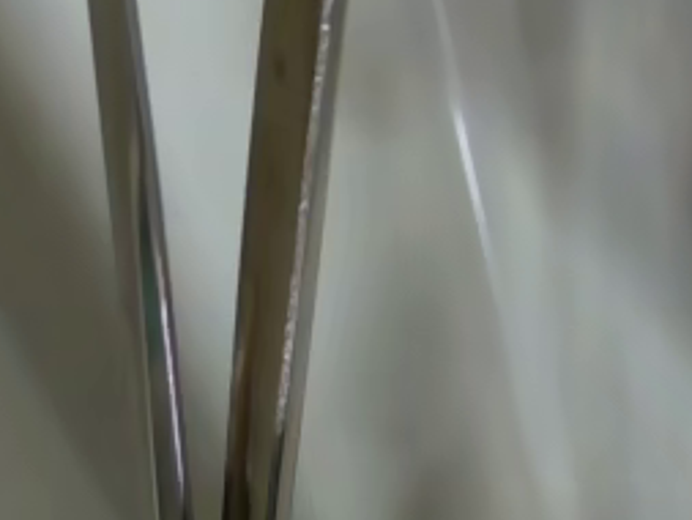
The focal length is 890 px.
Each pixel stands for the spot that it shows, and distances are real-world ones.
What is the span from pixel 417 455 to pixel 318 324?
0.034 metres

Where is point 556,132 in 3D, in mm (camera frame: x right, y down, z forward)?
(30, -18, 134)

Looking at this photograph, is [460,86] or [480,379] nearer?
[460,86]

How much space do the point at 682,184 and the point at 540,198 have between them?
21 millimetres

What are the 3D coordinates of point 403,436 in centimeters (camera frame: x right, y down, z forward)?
(0.9, 3.0, 15.5)

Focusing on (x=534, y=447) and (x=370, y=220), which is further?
(x=534, y=447)

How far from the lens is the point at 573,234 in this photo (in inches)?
5.60

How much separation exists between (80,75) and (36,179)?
16 mm

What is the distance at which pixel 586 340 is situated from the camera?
0.500 feet

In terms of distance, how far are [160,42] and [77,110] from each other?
0.58 inches

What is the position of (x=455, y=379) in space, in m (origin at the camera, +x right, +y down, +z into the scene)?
(0.018, 0.020, 0.152)

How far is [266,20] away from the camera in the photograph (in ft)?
0.388

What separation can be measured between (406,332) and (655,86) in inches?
2.01

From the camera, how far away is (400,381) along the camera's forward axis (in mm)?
149

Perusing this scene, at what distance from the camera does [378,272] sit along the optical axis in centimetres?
13.9

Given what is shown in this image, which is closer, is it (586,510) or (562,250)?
(562,250)

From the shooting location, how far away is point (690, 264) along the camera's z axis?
5.79 inches

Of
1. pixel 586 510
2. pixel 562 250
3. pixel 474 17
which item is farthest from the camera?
pixel 586 510

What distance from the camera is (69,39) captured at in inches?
4.51

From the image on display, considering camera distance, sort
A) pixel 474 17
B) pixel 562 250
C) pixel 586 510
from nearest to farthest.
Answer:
pixel 474 17
pixel 562 250
pixel 586 510

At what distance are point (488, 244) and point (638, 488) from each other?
0.202ft

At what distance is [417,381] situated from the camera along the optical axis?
5.91 inches

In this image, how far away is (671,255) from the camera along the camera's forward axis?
14.6 centimetres
